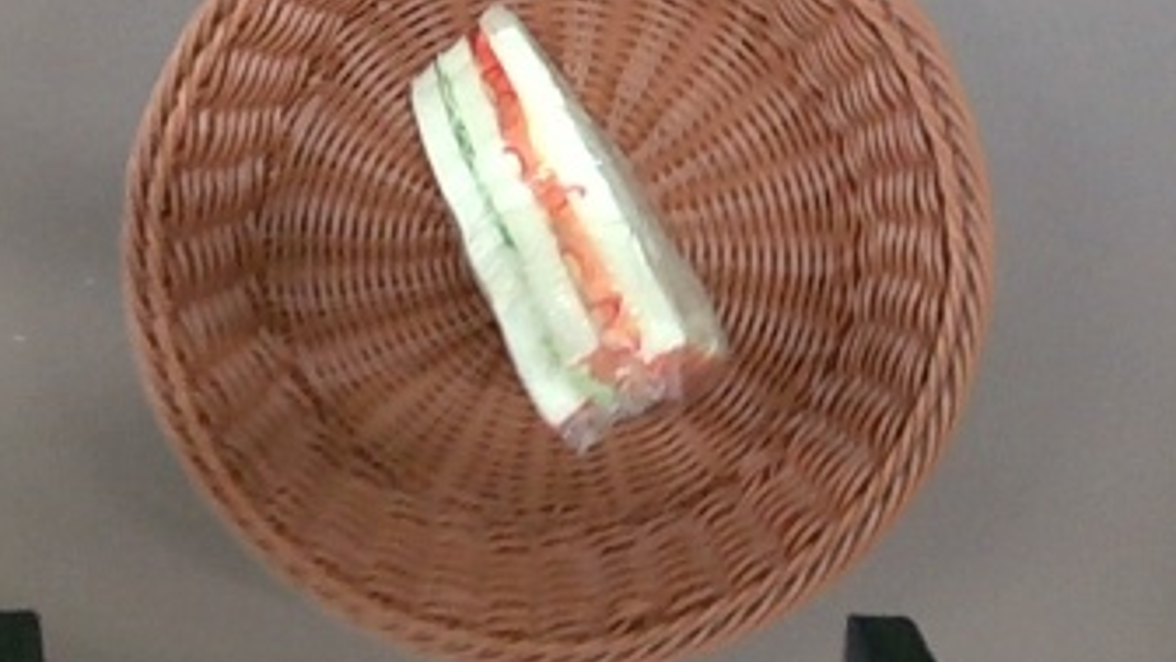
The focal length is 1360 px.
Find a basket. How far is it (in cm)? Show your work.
Position in the image: (225, 397)
Edge pixels: (124, 248), (992, 248)
Span in the image = 992 - 124 = 868 px
Physical span ~ 29.2 cm
Distance = focal length * physical span / span in the image = 1360 * 29.2 / 868 = 45.8 cm
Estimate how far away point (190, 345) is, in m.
0.473
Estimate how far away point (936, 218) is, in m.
0.460
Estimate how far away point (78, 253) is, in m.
0.516
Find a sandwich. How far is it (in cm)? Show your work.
Position in the image: (554, 222)
Edge pixels: (469, 269), (629, 175)
Span in the image = sqrt((629 - 469)**2 + (269 - 175)**2) = 186 px
Physical span ~ 5.7 cm
Distance = focal length * physical span / span in the image = 1360 * 5.7 / 186 = 41.7 cm
